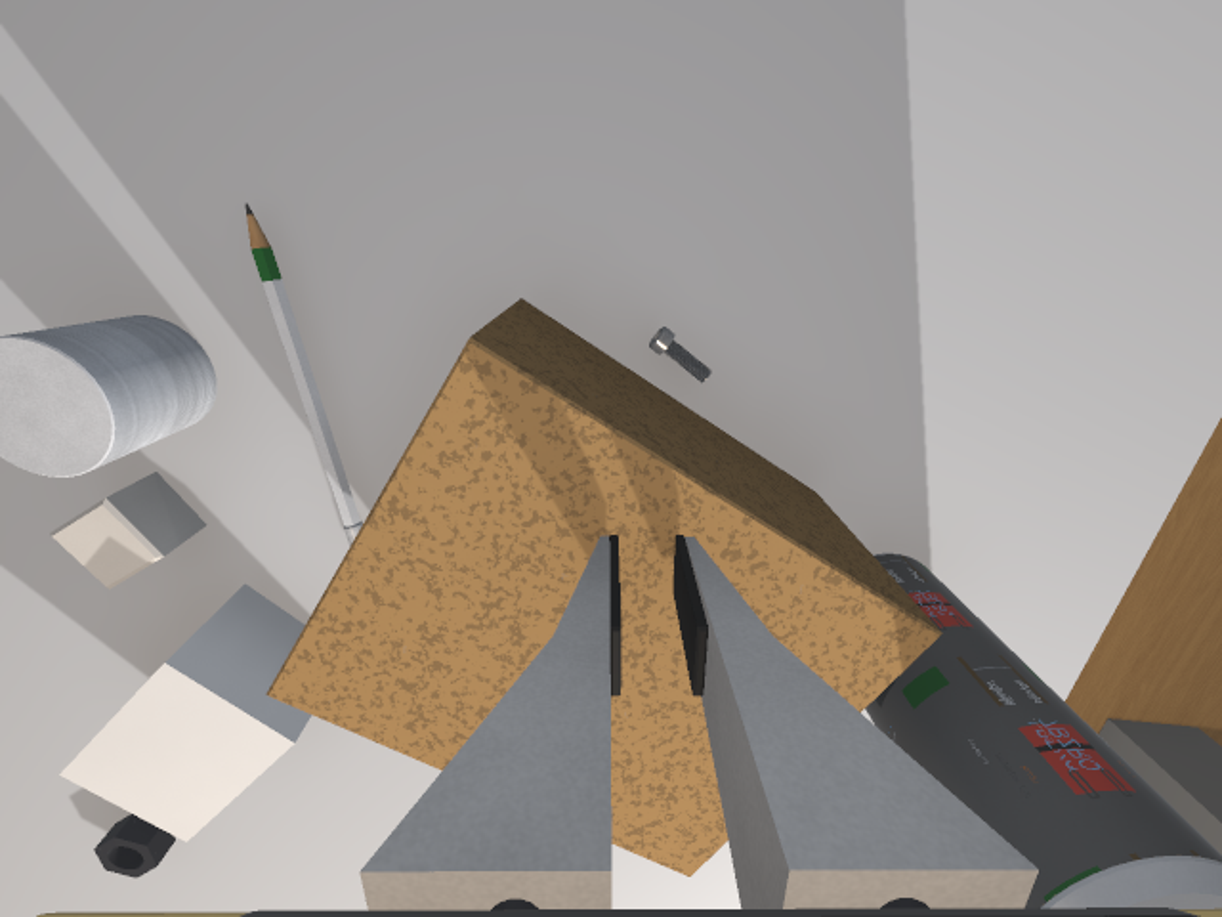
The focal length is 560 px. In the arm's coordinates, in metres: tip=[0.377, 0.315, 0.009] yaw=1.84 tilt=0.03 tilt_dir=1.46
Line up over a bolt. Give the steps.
Bolt: at (678, 354)
Going straight down, the gripper lands at: (644, 556)
Offset right in the picture ≈ 0.017 m
Offset up in the picture ≈ 0.033 m
Picture right, in the arm's axes = (cos(yaw), sin(yaw)) = (cos(1.84), sin(1.84)) = (-0.266, 0.964)
Picture up, in the arm's axes = (-sin(yaw), cos(yaw)) = (-0.964, -0.266)
Move = offset right × picture right + offset up × picture up = 0.017 × (-0.266, 0.964) + 0.033 × (-0.964, -0.266) = (-0.036, 0.008) m
Goal = tip + move = (0.377, 0.315) + (-0.036, 0.008) = (0.341, 0.323) m
Length of the move = √((-0.036)² + 0.008²) = 0.037 m
Lined up to begin with (within 0.02 m)? 0.037 ≥ 0.02, so no
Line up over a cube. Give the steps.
Cube: at (128, 530)
Going straight down, the gripper lands at: (644, 556)
Offset right in the picture ≈ -0.176 m
Offset up in the picture ≈ -0.026 m, ignoring height (the point only appears above the landing spot because of the viewpoint)
Picture right, in the arm's axes = (cos(yaw), sin(yaw)) = (cos(1.84), sin(1.84)) = (-0.266, 0.964)
Picture up, in the arm's axes = (-sin(yaw), cos(yaw)) = (-0.964, -0.266)
Move = offset right × picture right + offset up × picture up = -0.176 × (-0.266, 0.964) + (-0.026) × (-0.964, -0.266) = (0.072, -0.163) m
Goal = tip + move = (0.377, 0.315) + (0.072, -0.163) = (0.449, 0.152) m
Length of the move = √(0.072² + (-0.163)²) = 0.178 m
Lined up to begin with (within 0.02 m)? 0.178 ≥ 0.02, so no
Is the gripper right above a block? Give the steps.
Block: at (199, 723)
Going straight down, the gripper lands at: (644, 556)
Offset right in the picture ≈ -0.155 m
Offset up in the picture ≈ -0.093 m
Picture right, in the arm's axes = (cos(yaw), sin(yaw)) = (cos(1.84), sin(1.84)) = (-0.266, 0.964)
Picture up, in the arm's axes = (-sin(yaw), cos(yaw)) = (-0.964, -0.266)
Move = offset right × picture right + offset up × picture up = -0.155 × (-0.266, 0.964) + (-0.093) × (-0.964, -0.266) = (0.131, -0.125) m
Goal = tip + move = (0.377, 0.315) + (0.131, -0.125) = (0.508, 0.190) m
Length of the move = √(0.131² + (-0.125)²) = 0.181 m
Lined up (within 0.02 m)? 0.181 ≥ 0.02, so no
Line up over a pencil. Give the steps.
Pencil: at (302, 375)
Going straight down, the gripper lands at: (644, 556)
Offset right in the picture ≈ -0.117 m
Offset up in the picture ≈ 0.025 m
Picture right, in the arm's axes = (cos(yaw), sin(yaw)) = (cos(1.84), sin(1.84)) = (-0.266, 0.964)
Picture up, in the arm's axes = (-sin(yaw), cos(yaw)) = (-0.964, -0.266)
Move = offset right × picture right + offset up × picture up = -0.117 × (-0.266, 0.964) + 0.025 × (-0.964, -0.266) = (0.007, -0.119) m
Goal = tip + move = (0.377, 0.315) + (0.007, -0.119) = (0.384, 0.196) m
Length of the move = √(0.007² + (-0.119)²) = 0.119 m
Lined up to begin with (within 0.02 m)? 0.119 ≥ 0.02, so no
